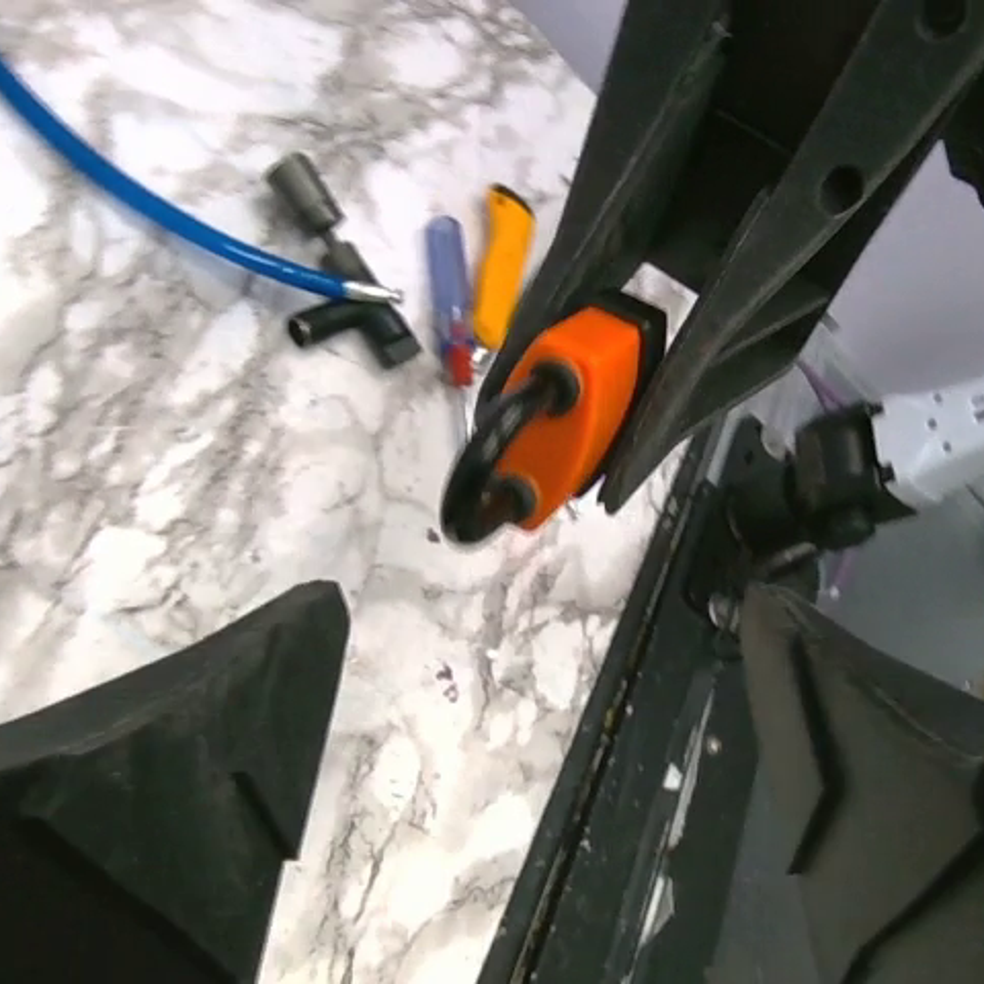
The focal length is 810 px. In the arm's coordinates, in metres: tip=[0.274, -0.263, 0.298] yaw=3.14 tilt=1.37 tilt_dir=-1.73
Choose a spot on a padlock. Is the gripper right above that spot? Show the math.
Padlock: pixel (558, 417)
Spot straight below the gripper: (178, 761)
Offset right in the image ≈ -0.005 m (measured parallel to the ground, though from here the point appears right of the landing spot)
Offset up in the image ≈ 0.033 m
Image right, in the arm's axes = (cos(yaw), sin(yaw)) = (cos(3.14), sin(3.14)) = (-1.000, 0.002)
Image up, in the arm's axes = (-sin(yaw), cos(yaw)) = (-0.002, -1.000)
Move = offset right × image right + offset up × image up = -0.005 × (-1.000, 0.002) + 0.033 × (-0.002, -1.000) = (0.005, -0.033) m
New position = tip + move = (0.274, -0.263) + (0.005, -0.033) = (0.279, -0.296) m
Length of the move = √(0.005² + (-0.033)²) = 0.033 m
Lined up (within 0.02 m)? 0.033 ≥ 0.02, so no
